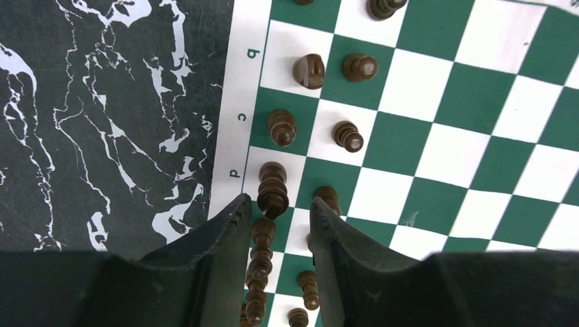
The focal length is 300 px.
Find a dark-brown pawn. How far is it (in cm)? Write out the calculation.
Location: (308, 71)
Edges: (308, 54), (308, 88)
Size in pixels = 88 − 54 = 34 px
Physical size ≈ 1.6 cm
Distance from the camera = focal length × physical size / size in pixels = 300 × 1.6 / 34 = 14.1 cm
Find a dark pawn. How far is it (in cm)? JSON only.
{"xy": [360, 65], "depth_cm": 14.8}
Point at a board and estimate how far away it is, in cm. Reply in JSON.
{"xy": [457, 182], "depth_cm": 19.7}
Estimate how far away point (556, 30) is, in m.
0.17
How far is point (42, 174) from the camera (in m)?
0.19
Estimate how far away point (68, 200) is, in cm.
19.6
